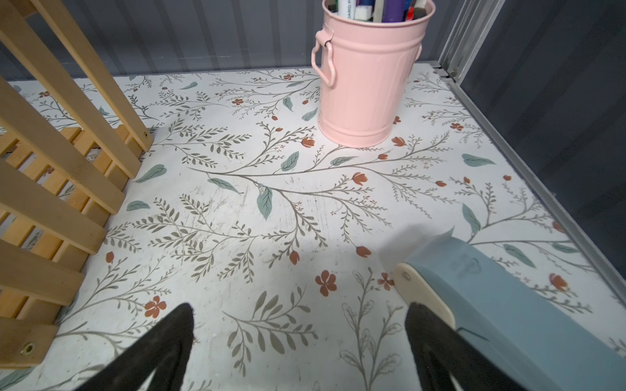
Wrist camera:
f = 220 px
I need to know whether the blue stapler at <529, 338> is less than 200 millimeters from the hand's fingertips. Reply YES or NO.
YES
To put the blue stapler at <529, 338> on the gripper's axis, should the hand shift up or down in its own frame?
down
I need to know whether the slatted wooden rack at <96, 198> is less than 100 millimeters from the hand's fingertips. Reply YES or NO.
NO
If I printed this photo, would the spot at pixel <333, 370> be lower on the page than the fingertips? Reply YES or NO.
YES
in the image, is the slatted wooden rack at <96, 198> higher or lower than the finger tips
higher
